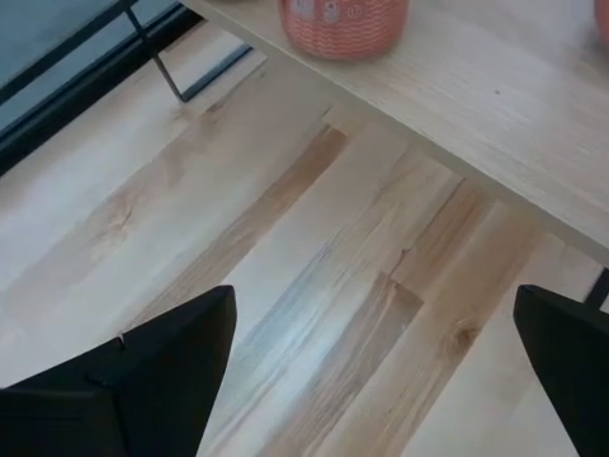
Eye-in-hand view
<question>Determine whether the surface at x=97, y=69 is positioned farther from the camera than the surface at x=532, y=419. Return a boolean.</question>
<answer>true</answer>
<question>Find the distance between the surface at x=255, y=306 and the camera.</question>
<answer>12.0 inches</answer>
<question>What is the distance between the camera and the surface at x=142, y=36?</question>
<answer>13.4 inches</answer>
